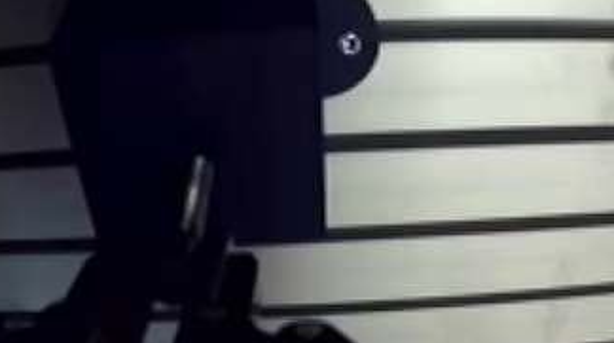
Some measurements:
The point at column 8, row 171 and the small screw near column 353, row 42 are 0.159 m apart.
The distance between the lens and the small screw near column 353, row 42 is 0.253 m.
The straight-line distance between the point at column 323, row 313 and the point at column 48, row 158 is 0.155 m.
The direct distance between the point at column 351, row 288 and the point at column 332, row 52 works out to 0.137 m.
